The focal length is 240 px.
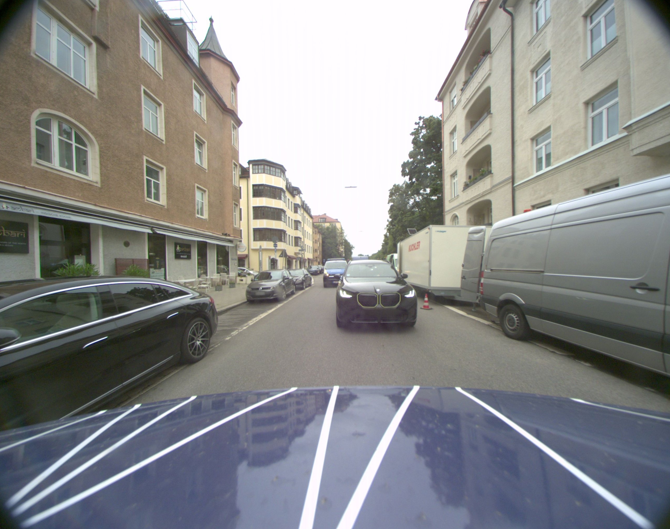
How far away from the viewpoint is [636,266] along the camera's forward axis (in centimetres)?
277

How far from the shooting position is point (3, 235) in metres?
6.59

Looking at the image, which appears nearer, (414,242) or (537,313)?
(537,313)

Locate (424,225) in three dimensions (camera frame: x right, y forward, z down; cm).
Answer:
(1341, 3554, -575)

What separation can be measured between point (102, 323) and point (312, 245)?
6325 cm

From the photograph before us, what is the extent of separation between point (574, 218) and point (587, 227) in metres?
0.32

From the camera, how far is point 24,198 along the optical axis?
7045 mm

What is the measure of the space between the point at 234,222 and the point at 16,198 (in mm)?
12766

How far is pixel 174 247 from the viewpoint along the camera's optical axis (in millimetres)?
13234

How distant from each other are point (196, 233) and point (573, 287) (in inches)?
672

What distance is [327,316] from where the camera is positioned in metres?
7.69

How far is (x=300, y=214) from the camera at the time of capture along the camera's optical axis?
154 ft

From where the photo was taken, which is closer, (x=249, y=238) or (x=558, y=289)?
(x=558, y=289)

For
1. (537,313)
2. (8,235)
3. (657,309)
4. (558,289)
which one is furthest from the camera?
(8,235)

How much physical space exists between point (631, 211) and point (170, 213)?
644 inches

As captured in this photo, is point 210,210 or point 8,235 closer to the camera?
point 8,235

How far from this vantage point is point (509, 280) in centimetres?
485

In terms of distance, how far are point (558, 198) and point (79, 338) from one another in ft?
52.7

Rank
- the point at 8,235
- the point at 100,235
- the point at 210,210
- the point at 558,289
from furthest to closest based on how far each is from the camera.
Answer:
the point at 210,210 > the point at 100,235 > the point at 8,235 > the point at 558,289

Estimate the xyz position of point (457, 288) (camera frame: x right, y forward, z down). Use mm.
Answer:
(4326, 8362, 858)

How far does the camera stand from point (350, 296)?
18.1 ft

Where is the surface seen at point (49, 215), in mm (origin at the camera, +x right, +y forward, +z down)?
(-8931, 7496, -1523)

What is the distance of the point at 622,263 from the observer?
2907 millimetres
